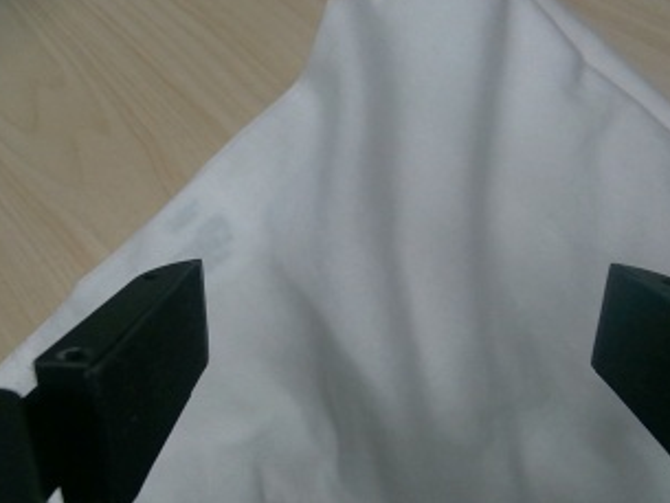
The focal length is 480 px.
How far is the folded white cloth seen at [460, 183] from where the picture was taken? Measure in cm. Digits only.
11.7

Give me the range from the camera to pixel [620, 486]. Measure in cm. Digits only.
10.3

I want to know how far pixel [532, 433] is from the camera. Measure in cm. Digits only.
10.9

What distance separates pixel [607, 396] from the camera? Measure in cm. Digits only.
10.7

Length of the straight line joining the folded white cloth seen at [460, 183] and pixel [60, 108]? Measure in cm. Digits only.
17.6

